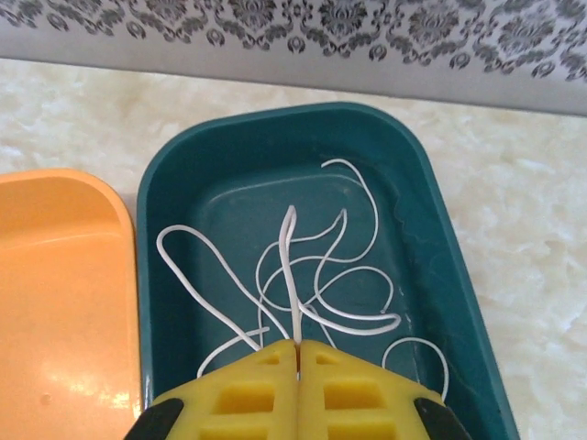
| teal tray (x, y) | (431,238) |
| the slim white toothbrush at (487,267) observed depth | Not visible. |
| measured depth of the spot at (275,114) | 21.3 cm. |
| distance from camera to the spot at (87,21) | 26.3 cm. |
